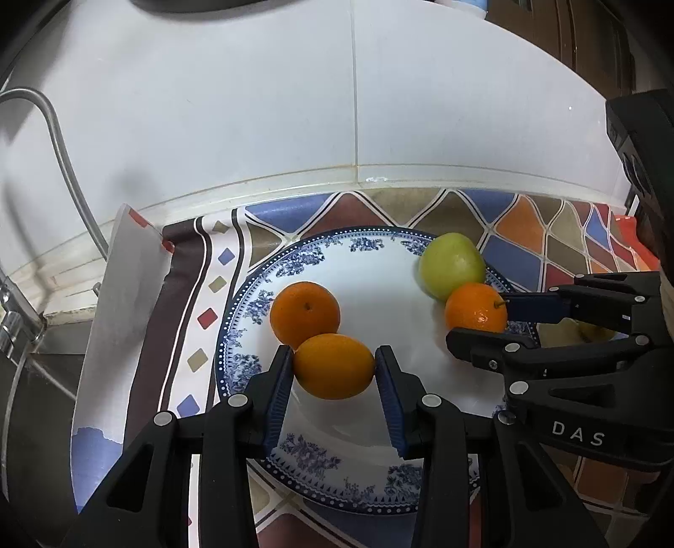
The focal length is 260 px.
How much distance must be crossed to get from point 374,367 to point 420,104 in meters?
0.234

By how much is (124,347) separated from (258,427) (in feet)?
0.528

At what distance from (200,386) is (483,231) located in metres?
0.303

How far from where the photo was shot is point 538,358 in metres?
0.072

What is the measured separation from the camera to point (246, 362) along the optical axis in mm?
146

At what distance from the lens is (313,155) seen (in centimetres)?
22.0

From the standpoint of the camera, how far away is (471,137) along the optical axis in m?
0.219

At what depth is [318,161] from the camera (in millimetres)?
225

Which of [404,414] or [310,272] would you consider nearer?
[404,414]

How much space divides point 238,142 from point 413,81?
0.565ft

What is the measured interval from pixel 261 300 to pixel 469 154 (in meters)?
0.263

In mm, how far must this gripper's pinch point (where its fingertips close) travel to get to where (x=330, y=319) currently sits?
23

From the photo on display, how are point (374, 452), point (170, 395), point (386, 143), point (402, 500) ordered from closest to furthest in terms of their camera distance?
point (402, 500), point (374, 452), point (170, 395), point (386, 143)

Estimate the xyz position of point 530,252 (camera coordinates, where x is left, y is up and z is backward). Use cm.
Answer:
(-22.0, 3.8, -22.7)

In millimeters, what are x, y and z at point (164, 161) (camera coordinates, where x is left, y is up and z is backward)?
(164, 121, -190)

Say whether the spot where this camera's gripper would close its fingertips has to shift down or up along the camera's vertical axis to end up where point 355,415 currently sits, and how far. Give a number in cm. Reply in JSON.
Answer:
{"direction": "down", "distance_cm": 3.5}

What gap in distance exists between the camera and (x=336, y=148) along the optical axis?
21.8 cm

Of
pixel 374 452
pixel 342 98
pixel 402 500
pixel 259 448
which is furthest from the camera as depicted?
pixel 342 98

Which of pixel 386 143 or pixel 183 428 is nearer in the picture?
pixel 183 428

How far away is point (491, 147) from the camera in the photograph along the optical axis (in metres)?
0.227

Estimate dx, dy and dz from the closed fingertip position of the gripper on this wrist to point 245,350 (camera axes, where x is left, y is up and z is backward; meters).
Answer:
(0.055, -0.005, -0.022)

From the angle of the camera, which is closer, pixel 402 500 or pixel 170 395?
pixel 402 500

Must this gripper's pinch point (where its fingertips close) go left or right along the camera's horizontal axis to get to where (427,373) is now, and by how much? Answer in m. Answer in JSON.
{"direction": "right", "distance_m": 0.057}

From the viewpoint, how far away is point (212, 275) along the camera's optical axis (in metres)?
0.218

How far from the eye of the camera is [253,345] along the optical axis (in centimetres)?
15.6

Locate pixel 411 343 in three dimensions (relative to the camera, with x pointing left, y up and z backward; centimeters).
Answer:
(-5.0, -3.7, -15.9)
